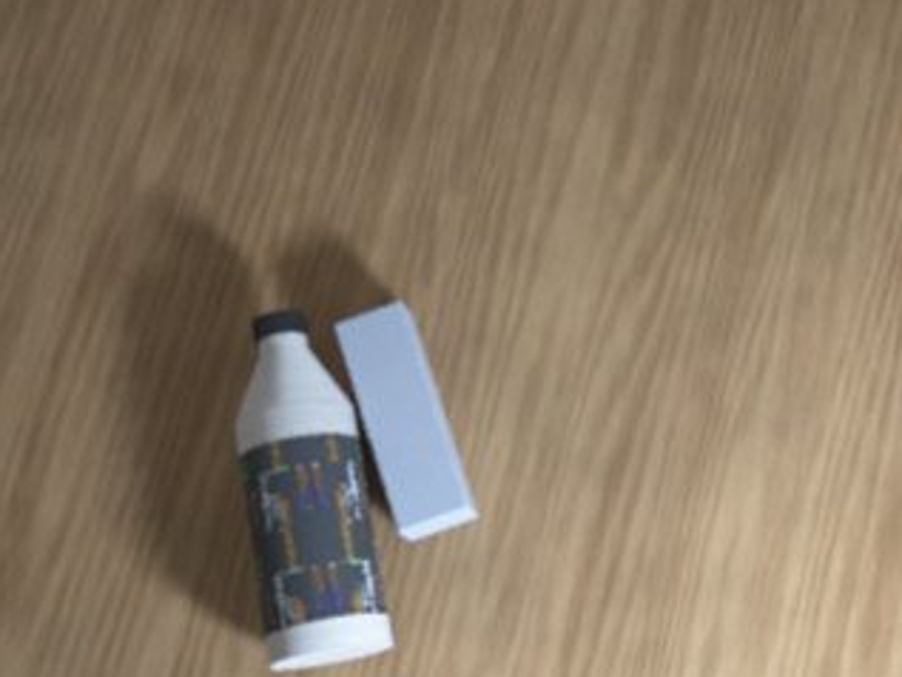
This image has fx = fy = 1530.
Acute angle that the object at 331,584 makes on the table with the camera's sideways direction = 80 degrees
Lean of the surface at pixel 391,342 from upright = 90 degrees
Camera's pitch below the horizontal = 71 degrees
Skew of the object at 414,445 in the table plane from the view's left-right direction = 72 degrees
